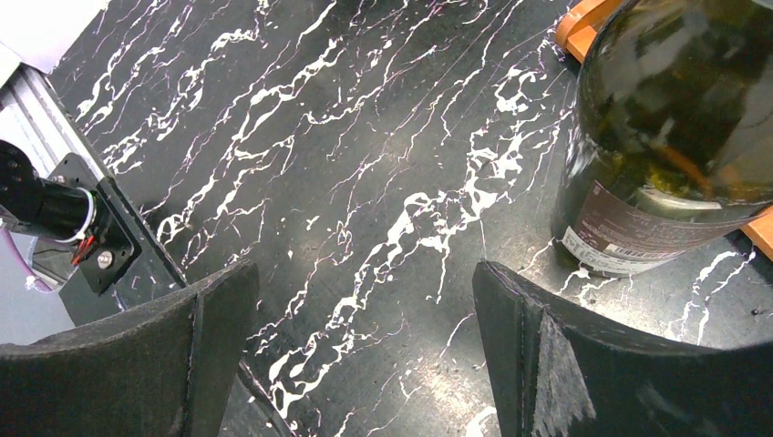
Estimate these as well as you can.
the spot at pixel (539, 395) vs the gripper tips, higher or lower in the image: Lower
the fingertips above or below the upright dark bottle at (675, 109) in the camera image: Below
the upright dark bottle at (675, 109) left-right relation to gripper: Right
